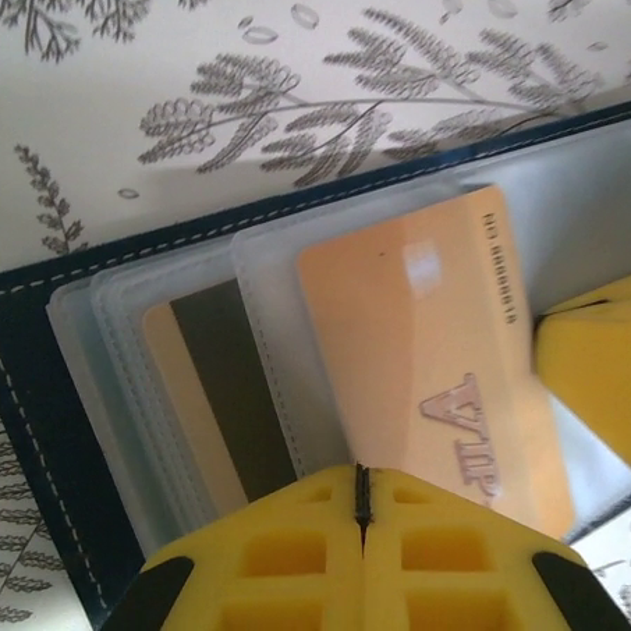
The axial distance from the jaws to the tan card seen at x=417, y=300 is 0.03 meters.
The side of the gripper that the tan card seen at x=417, y=300 is on is the right.
